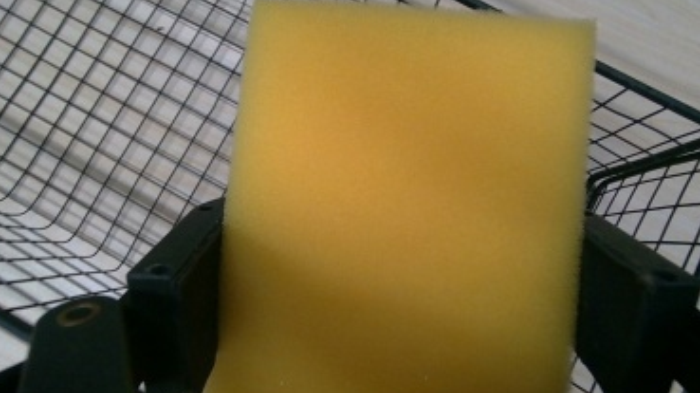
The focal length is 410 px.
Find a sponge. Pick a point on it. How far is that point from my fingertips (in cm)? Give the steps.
Where the fingertips would meet: at (379, 213), depth ≈ 11.2 cm
Sponge: at (408, 209), depth ≈ 7.7 cm
Forward = object depth - fingertip depth = 7.7 - 11.2 = -3.5 cm
Right of the fingertips ≈ 0.3 cm
Down from the fingertips ≈ -0.3 cm
Distance = sqrt(forward^2 + right^2 + down^2) = sqrt((-3.5)^2 + 0.3^2 + (-0.3)^2) = 3.5 cm
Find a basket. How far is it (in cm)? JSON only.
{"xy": [88, 105], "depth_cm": 20.0}
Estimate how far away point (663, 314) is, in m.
0.06
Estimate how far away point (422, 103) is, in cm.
7.6
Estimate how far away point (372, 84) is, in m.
0.08
